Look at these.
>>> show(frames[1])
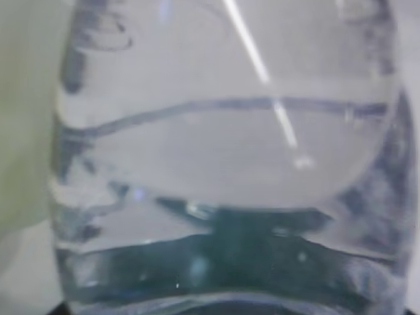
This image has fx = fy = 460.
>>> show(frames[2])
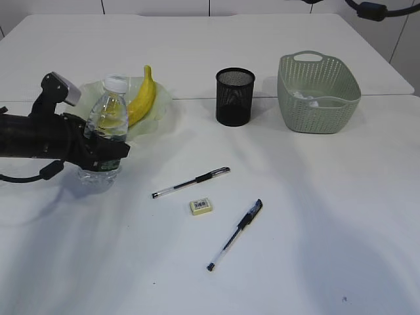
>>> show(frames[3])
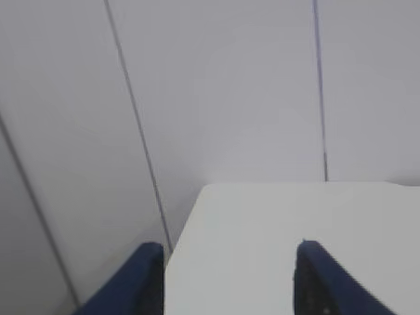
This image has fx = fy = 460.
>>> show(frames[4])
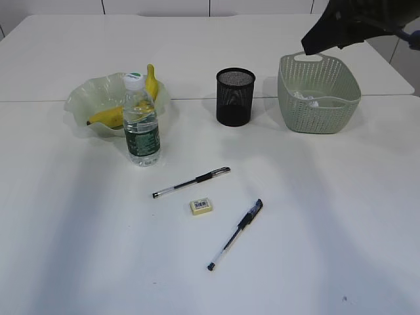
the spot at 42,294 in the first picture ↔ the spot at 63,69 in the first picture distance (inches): 5.4
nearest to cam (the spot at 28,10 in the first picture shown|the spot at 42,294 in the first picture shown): spot at 42,294 in the first picture shown
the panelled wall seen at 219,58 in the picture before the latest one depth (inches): 29.7
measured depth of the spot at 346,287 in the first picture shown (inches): 3.7
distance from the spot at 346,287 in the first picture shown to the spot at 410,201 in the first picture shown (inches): 6.1
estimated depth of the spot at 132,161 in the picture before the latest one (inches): 35.0
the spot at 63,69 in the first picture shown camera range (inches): 10.7
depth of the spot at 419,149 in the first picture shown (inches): 9.7
